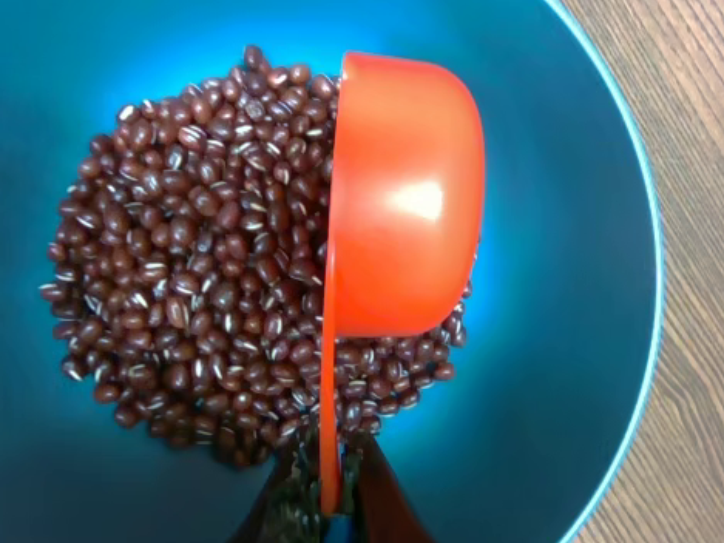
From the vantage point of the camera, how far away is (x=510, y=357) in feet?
0.505

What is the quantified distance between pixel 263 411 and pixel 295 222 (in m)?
0.057

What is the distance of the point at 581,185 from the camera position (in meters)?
0.132

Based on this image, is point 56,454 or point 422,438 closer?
point 56,454

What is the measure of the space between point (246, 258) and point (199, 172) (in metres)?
0.027

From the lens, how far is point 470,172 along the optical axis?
3.95 inches

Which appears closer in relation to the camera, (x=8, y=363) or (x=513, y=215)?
(x=8, y=363)

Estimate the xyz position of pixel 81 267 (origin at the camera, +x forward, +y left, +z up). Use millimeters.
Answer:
(136, 78, 1)

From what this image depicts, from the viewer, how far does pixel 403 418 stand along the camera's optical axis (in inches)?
6.52

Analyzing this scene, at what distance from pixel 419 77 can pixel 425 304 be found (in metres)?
0.048

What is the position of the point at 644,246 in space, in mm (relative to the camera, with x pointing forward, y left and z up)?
(120, -67, 6)

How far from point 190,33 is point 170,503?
0.127 meters

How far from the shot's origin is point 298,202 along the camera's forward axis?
14.3 centimetres

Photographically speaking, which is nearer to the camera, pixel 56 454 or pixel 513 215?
pixel 56 454

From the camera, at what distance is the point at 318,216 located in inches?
5.72

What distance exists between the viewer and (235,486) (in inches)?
5.68

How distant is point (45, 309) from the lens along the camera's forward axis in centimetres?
13.1

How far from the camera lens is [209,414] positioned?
146mm

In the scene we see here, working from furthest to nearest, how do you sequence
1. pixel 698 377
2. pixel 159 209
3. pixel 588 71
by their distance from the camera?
pixel 698 377 > pixel 159 209 > pixel 588 71

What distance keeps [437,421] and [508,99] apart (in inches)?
3.90

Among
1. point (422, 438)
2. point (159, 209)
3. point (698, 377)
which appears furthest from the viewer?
point (698, 377)

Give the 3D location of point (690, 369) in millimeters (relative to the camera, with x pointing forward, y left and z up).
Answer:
(250, -162, -48)

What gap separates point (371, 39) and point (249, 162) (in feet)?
0.162
